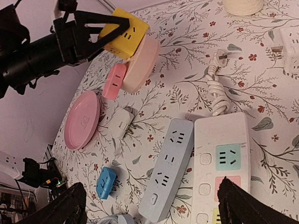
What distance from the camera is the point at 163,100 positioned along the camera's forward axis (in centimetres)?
32.3

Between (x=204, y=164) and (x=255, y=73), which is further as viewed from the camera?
(x=255, y=73)

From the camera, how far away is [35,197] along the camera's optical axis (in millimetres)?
579

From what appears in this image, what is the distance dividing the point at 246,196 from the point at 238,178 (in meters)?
0.120

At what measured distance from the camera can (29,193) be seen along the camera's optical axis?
1.896ft

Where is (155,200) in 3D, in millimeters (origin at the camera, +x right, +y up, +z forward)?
(8, -138, 223)

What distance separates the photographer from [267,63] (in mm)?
213

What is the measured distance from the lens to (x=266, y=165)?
0.558 feet

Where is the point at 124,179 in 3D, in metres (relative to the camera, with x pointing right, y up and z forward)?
(-0.055, -0.142, 0.308)

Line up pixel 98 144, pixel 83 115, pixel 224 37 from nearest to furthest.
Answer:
pixel 224 37
pixel 98 144
pixel 83 115

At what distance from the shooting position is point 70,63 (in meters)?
0.182

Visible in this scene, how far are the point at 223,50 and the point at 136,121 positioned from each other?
0.236 metres

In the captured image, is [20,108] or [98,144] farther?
[20,108]

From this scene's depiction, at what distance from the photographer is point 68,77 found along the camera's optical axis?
2.116 ft

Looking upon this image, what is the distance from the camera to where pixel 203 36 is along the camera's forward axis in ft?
1.051

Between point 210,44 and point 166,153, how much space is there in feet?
0.780

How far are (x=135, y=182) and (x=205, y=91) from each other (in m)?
0.218
